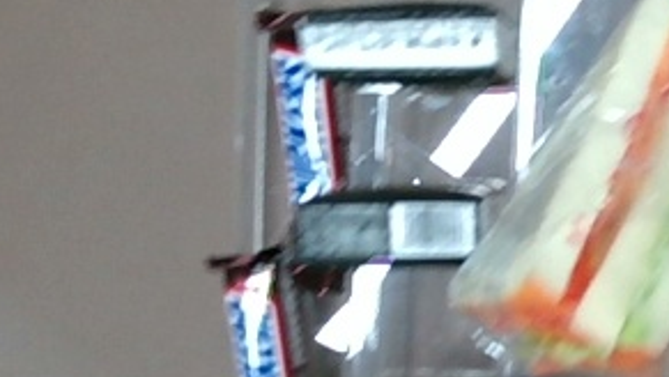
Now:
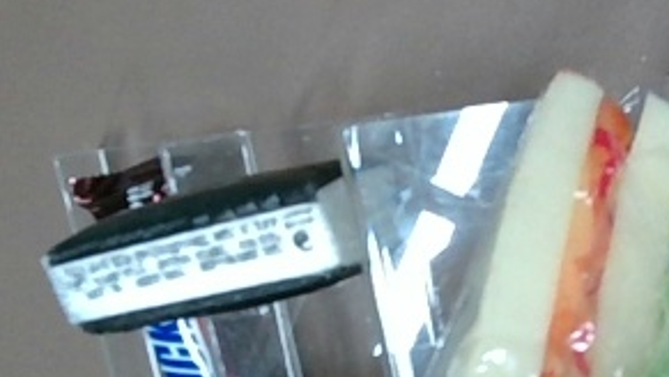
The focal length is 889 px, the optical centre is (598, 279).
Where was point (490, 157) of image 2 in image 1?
[613, 9]
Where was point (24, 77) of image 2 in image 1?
out of view
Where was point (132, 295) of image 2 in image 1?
[355, 56]
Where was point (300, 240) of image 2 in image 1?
[474, 41]
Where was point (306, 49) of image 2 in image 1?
out of view
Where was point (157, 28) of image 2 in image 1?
out of view
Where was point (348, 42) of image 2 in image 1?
out of view
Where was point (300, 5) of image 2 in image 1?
out of view
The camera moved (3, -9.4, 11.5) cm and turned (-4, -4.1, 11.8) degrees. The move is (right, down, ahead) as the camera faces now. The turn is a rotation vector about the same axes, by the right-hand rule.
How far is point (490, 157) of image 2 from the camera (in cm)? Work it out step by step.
Match in image 1: (613, 9)
Lens distortion: small
With the camera's turn undone = (613, 9) rotated by (4, 4.1, -11.8) degrees = (614, -64)
Shift in y = -64 − 157 = -221 px
Pixels from centre = -64 − 279 = -343 px
Depth = (focal length × move down − pixels from centre × move ahead) ÷ shift = (889 × (-9.4) − (-343) × 11.5) ÷ (-221) = (-8356.6 − (-3944.5)) ÷ (-221) = -4412.1 ÷ (-221) = 20.0 cm
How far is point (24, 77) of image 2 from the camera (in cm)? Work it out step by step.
Match in image 1: out of view, so can't triangulate
Estimated depth ≈ 36.0 cm
